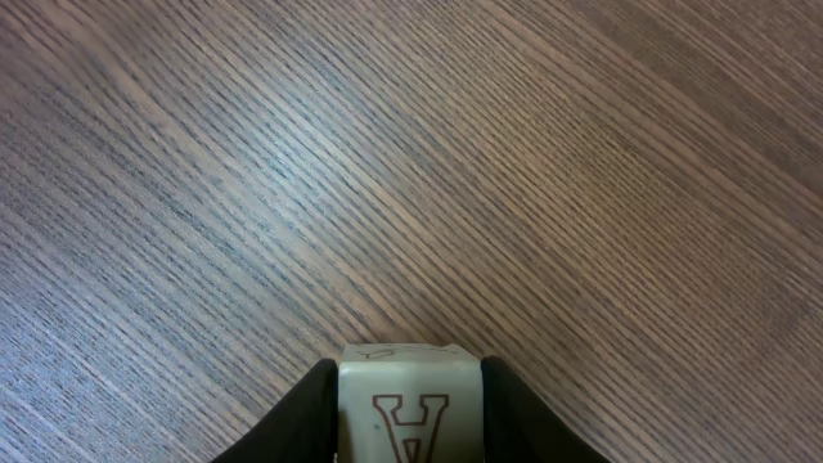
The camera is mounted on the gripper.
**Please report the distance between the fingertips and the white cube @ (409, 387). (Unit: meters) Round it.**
0.01

